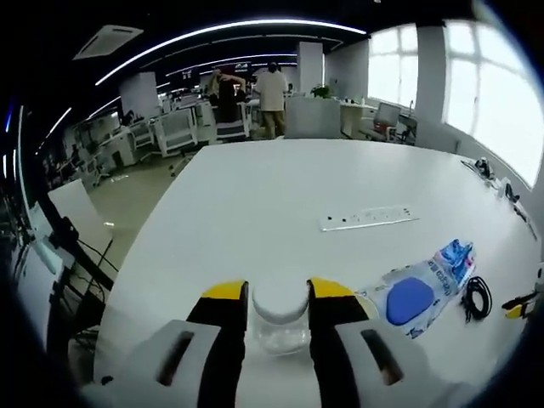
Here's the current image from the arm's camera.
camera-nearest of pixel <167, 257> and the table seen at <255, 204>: Pixel <167, 257>.
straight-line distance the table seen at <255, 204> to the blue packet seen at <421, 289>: 1.3 ft.
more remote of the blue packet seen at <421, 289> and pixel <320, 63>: Pixel <320, 63>.
